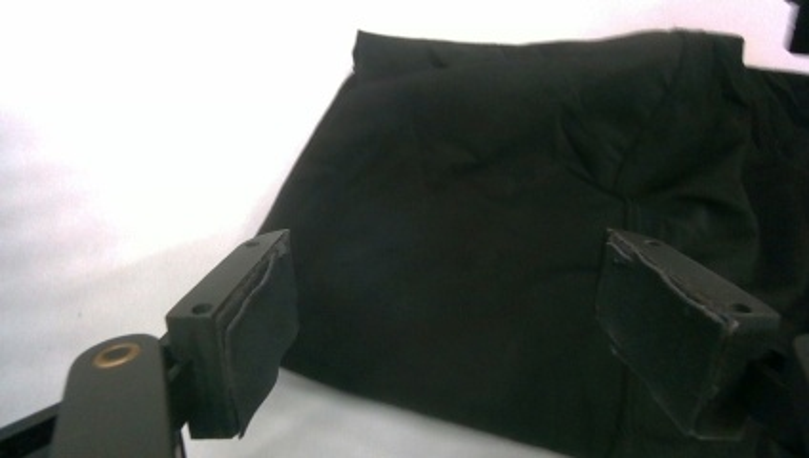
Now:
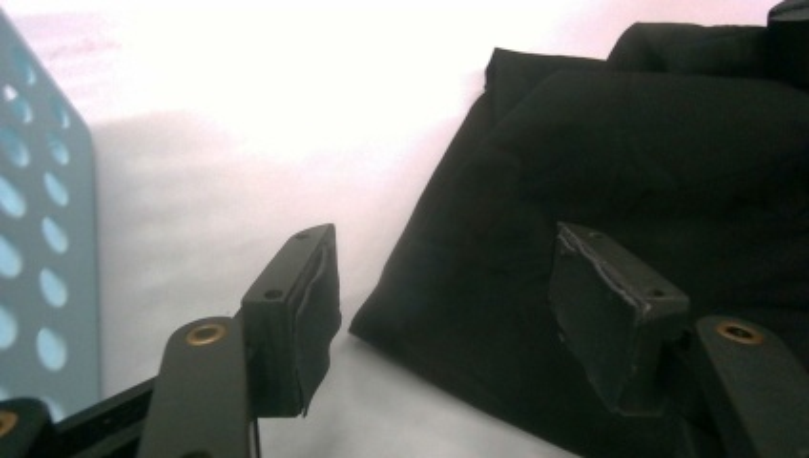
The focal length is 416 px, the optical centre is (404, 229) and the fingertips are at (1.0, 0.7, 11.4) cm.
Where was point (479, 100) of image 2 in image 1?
[350, 81]
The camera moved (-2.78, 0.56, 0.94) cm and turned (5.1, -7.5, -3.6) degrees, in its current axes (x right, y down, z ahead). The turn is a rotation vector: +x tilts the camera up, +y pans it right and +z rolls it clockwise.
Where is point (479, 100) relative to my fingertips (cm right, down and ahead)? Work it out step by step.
Match in image 1: (350, 81)
Lens distortion: small
Without the rotation = (350, 81) rotated by (-5.1, 7.5, 3.6) degrees = (413, 121)
Shift in x = 413 - 479 = -66 px
Pixels from centre = 413 - 404 = 9 px
Depth = (focal length · move right - pixels from centre · move ahead) / shift = (416 · (-2.78) - 9 · 0.94) / (-66) = (-1156.48 - 8.46) / (-66) = -1164.94 / (-66) = 17.7 cm
Right of the camera = (x - centre x) · depth / focal length = (479 - 404) · 17.7 / 416 = 3.2 cm
Down from the camera = (y - centre y) · depth / focal length = (100 - 229) · 17.7 / 416 = -5.5 cm
Offset = (right, down, depth) - fingertips = (3.2, -5.5, 17.7) - (1.0, 0.7, 11.4) = (2.2, -6.2, 6.3) cm
Between the fingers? no
